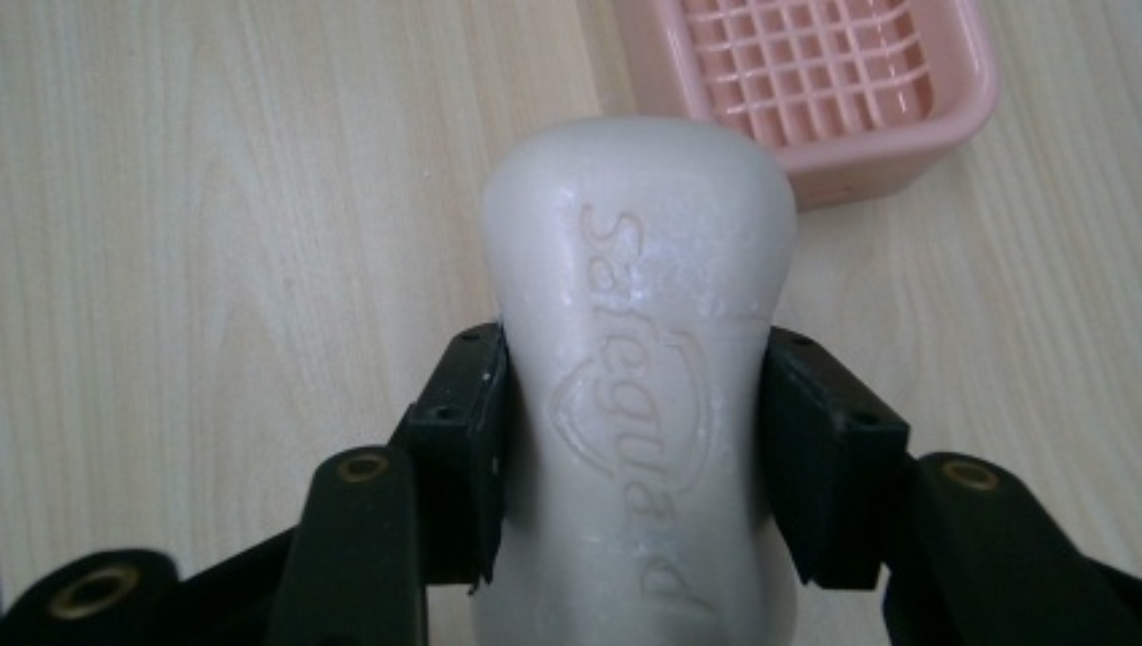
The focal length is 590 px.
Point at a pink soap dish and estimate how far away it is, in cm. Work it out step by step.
Position in the image: (855, 82)
Opposite edges: (639, 104), (992, 104)
Span in the image = 992 - 639 = 353 px
Actual span ≈ 9.1 cm
Depth = focal length * actual span / span in the image = 590 * 9.1 / 353 = 15.2 cm
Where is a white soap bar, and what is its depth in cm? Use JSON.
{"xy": [639, 222], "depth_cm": 7.3}
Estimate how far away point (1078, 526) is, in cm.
16.8
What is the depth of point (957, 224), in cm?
17.8
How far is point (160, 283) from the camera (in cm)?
16.7
